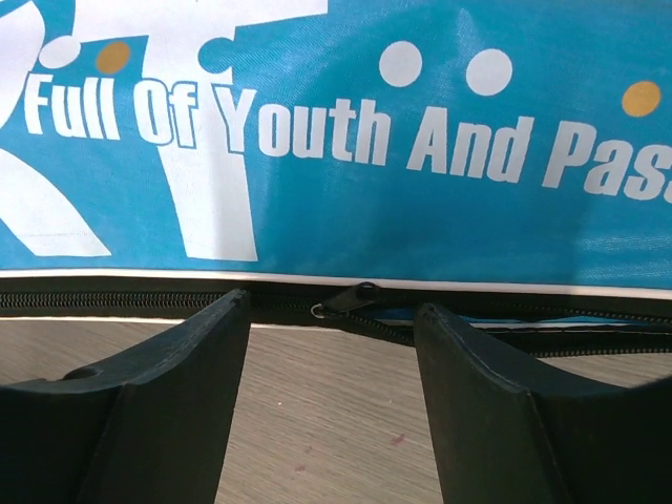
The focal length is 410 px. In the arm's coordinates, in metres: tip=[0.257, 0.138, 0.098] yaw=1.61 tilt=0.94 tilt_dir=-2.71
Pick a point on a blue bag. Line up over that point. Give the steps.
Blue bag: at (347, 200)
Spot straight below the gripper: (329, 301)
Gap right in the image ≈ 0.014 m
Gap up in the image ≈ 0.034 m
Image right, in the arm's axes = (cos(yaw), sin(yaw)) = (cos(1.61), sin(1.61)) = (-0.039, 0.999)
Image up, in the arm's axes = (-sin(yaw), cos(yaw)) = (-0.999, -0.039)
Move = gap right × image right + gap up × image up = 0.014 × (-0.039, 0.999) + 0.034 × (-0.999, -0.039) = (-0.035, 0.013) m
Target = tip + move = (0.257, 0.138) + (-0.035, 0.013) = (0.222, 0.151) m
Distance to move = √((-0.035)² + 0.013²) = 0.037 m
Already lined up (within 0.02 m)? 0.037 ≥ 0.02, so no
